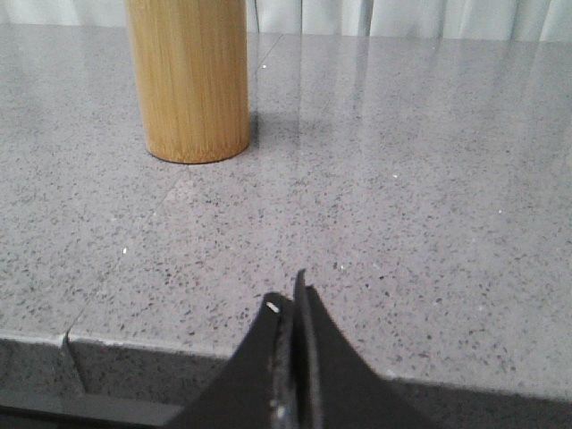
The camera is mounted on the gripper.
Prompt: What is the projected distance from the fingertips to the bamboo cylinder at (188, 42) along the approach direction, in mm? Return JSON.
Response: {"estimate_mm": 198}

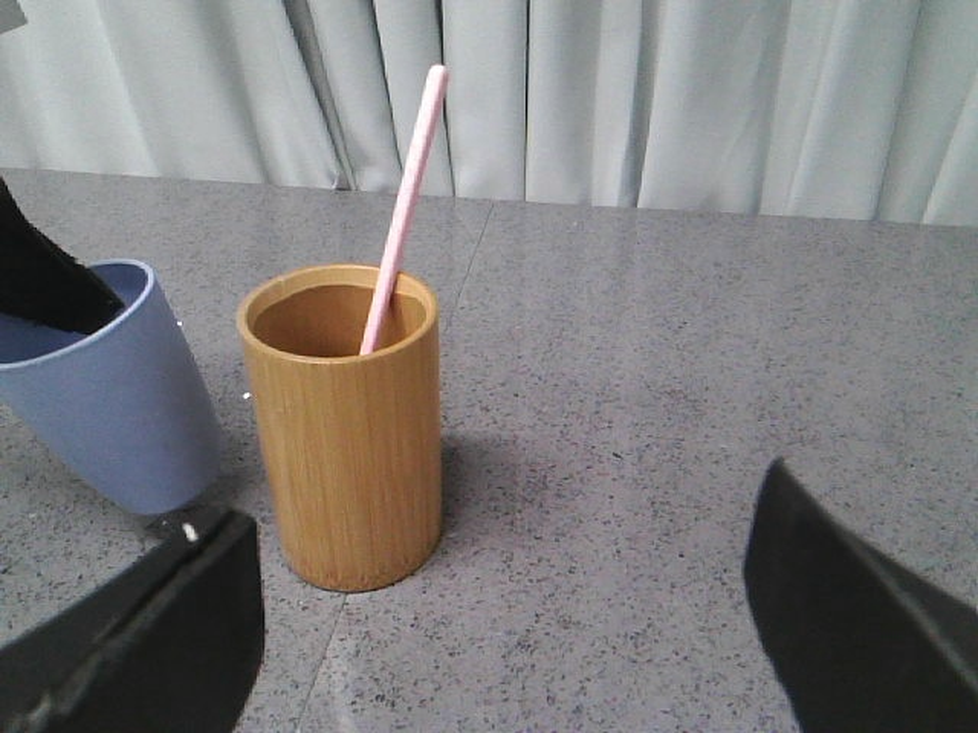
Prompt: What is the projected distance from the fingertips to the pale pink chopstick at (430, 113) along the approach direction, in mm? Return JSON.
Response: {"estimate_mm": 236}

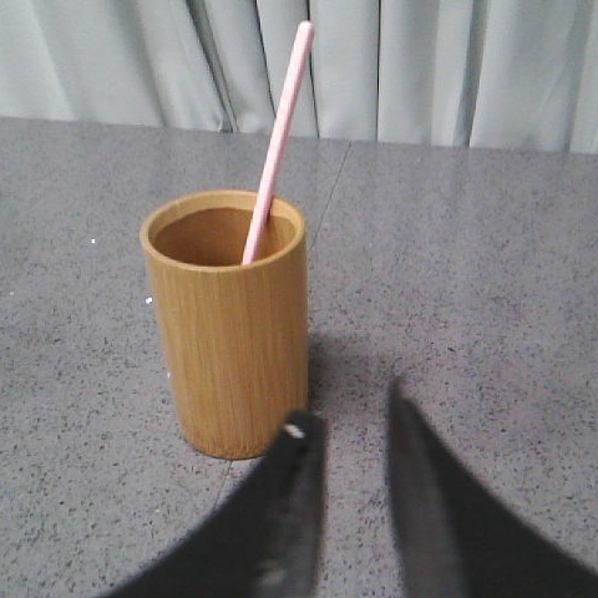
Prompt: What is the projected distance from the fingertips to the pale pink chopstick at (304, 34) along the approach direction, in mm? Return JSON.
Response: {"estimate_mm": 238}

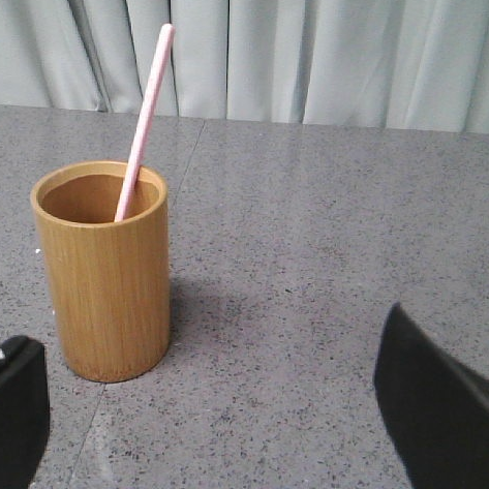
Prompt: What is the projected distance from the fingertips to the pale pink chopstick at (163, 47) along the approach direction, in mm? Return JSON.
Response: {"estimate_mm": 237}

